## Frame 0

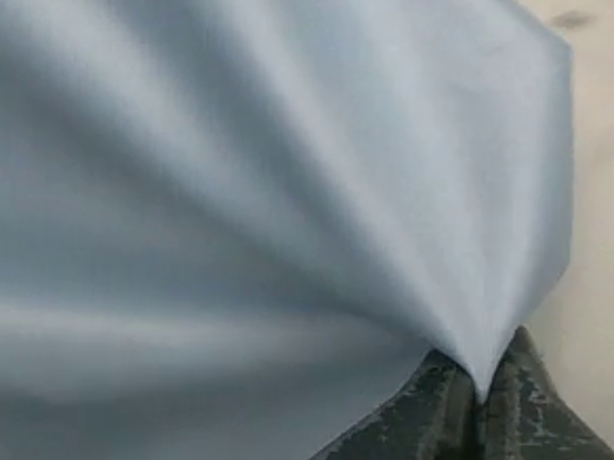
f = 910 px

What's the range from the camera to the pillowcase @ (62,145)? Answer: About 17.1 centimeters.
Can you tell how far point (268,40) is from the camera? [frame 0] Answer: About 15.7 centimeters.
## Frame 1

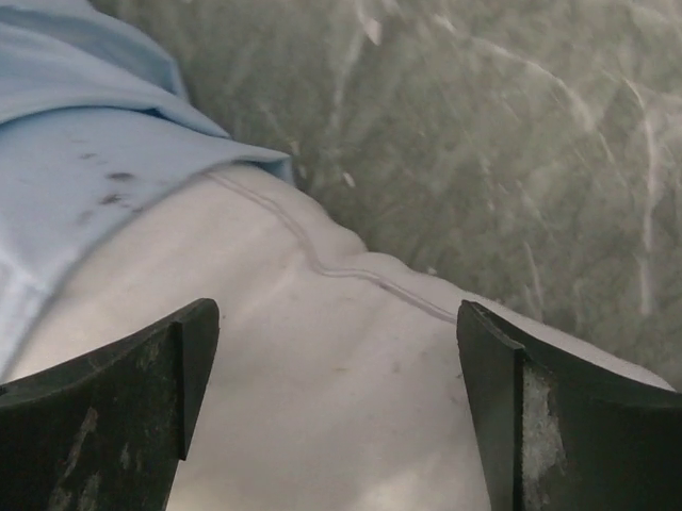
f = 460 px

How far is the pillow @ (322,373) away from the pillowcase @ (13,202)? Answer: About 12.3 centimeters.
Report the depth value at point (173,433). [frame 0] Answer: About 16.6 centimeters.
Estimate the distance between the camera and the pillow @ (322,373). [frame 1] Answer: About 15.5 centimeters.
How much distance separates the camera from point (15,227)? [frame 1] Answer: About 16.0 centimeters.
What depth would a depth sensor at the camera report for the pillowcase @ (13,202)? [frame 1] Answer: About 16.4 centimeters.
